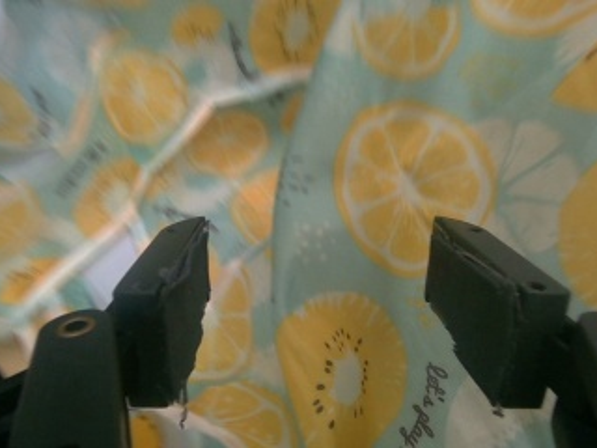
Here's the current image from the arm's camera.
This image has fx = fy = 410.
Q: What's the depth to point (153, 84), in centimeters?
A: Roughly 20.3cm.
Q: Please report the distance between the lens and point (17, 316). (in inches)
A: Close to 6.8in.
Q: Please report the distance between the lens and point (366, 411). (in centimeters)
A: Roughly 11.7cm from the viewpoint.
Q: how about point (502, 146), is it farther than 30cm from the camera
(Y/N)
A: N
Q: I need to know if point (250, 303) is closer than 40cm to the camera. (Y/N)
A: Y
